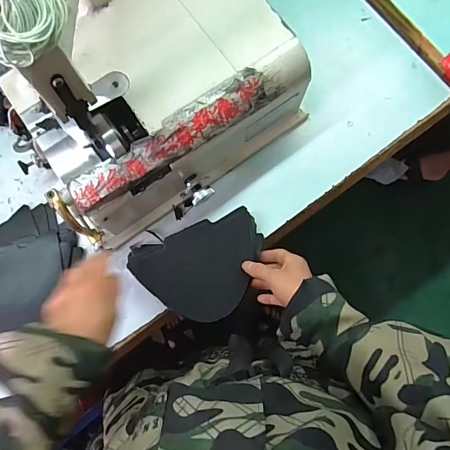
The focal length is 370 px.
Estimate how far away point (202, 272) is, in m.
0.53
